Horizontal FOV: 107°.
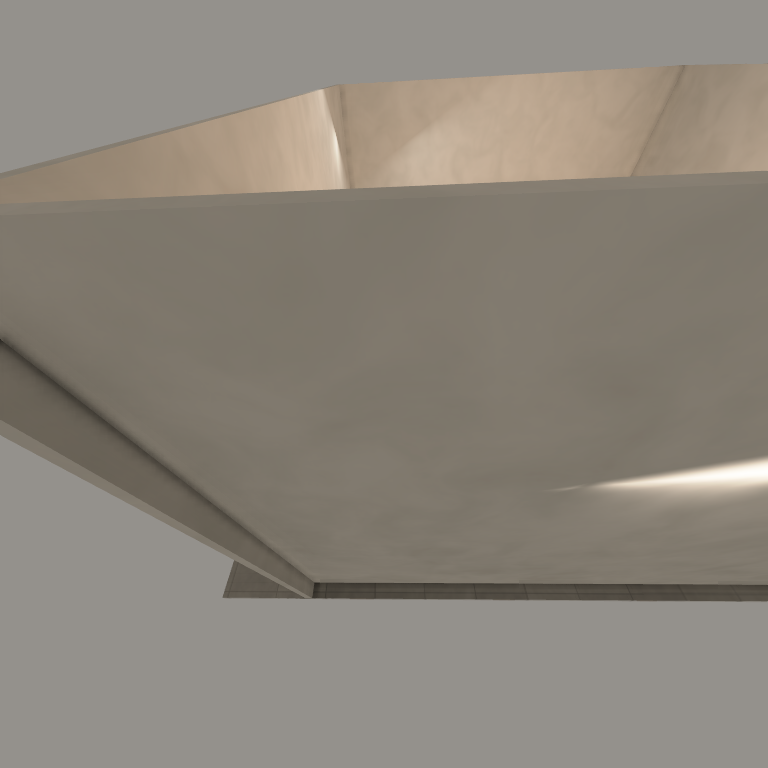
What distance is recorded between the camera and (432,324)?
0.450m

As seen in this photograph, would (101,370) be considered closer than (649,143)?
Yes

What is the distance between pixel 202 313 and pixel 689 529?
186.0cm

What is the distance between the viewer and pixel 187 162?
93.3cm

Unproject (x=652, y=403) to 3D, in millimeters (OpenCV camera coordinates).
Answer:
(550, 40, 589)

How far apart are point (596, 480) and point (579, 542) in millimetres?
731

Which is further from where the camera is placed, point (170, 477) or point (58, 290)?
point (170, 477)

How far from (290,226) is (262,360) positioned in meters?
0.243

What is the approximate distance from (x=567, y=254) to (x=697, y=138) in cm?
560.4

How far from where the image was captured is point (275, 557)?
5.080 feet

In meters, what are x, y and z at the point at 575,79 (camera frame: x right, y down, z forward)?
(2.516, -4.000, 3.776)

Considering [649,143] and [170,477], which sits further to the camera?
[649,143]

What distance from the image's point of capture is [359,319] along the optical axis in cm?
44.5

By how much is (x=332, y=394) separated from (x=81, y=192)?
2.263ft

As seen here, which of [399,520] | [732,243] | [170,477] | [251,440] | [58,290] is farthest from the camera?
[399,520]

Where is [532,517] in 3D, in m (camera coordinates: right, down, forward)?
(0.570, 0.512, 1.102)

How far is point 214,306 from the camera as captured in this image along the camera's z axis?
0.430 m

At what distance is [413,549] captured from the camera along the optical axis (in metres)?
1.477

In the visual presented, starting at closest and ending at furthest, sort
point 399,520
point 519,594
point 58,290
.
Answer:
point 58,290 → point 399,520 → point 519,594

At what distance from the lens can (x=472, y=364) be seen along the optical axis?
1.682ft

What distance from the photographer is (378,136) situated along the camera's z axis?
4.216 metres

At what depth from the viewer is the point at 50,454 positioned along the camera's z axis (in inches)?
22.25

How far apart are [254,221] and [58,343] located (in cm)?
43.9
